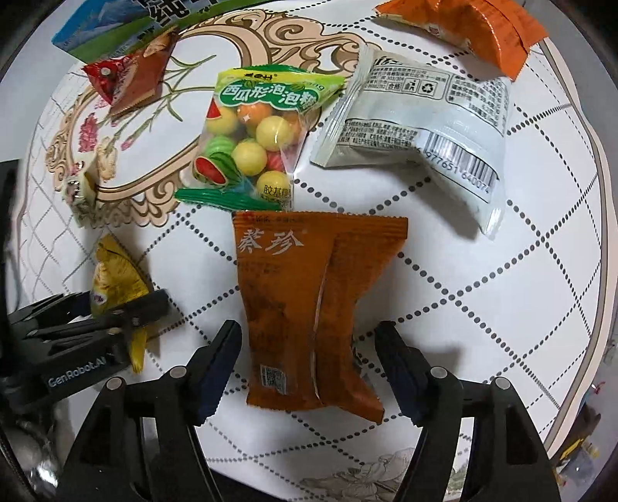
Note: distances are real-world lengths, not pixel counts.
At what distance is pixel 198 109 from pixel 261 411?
0.628 feet

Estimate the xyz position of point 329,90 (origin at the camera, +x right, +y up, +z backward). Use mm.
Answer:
(11, 85, -96)

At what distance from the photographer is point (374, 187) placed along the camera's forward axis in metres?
0.101

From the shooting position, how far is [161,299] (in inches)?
5.04

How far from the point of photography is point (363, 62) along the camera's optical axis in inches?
3.53

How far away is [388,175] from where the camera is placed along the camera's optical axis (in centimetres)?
9.9

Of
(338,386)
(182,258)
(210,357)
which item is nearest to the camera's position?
(210,357)

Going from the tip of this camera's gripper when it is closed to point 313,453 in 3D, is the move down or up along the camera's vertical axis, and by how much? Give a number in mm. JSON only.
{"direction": "down", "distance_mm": 92}

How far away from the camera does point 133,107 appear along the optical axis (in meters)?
0.124

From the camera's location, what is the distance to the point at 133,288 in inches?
5.16

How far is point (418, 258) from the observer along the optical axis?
9.9 cm

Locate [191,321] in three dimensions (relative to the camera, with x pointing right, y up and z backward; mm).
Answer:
(-73, -38, -134)

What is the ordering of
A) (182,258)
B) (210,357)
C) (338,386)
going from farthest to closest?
(182,258) > (338,386) > (210,357)

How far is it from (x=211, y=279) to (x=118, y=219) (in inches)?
4.01

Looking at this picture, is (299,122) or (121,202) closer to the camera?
(299,122)

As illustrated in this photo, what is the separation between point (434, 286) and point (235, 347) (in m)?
0.095

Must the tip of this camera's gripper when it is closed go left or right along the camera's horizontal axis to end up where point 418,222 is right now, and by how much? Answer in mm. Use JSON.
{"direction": "right", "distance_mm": 48}

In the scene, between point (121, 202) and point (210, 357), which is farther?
point (121, 202)

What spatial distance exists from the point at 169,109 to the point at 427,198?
0.167 meters

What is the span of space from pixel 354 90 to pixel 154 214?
5.45 inches

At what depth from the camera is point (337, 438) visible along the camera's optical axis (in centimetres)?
11.8

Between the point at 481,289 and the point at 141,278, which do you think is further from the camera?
the point at 141,278

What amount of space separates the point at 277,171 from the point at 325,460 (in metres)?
0.180

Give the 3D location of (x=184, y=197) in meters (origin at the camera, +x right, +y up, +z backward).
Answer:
(-0.069, 0.036, -0.120)

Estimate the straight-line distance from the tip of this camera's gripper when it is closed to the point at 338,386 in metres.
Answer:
0.038

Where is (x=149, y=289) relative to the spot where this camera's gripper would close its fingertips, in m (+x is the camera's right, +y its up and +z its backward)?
(-0.112, 0.017, -0.012)

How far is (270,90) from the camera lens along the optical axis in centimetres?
9.5
